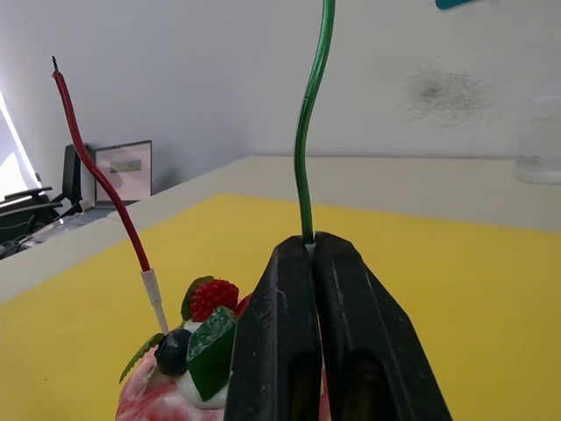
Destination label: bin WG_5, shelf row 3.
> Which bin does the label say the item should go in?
Bin WG_5.
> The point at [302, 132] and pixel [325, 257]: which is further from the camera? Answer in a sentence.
The point at [302, 132] sits farther back.
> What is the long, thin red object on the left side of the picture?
It looks like a red wire with a white sleeve at its lower end.
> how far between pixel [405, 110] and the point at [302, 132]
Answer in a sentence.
They're about 57.1 cm apart.
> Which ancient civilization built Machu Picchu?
Machu Picchu was built by the Inca civilization.
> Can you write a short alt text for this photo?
A dark gripper holds a green wire above a yellow surface, beside a berry-topped dessert-like item.
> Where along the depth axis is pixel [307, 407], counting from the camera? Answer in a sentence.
It's roughly 6.1 cm from the lens.
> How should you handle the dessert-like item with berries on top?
Gently, without squashing the toppings.
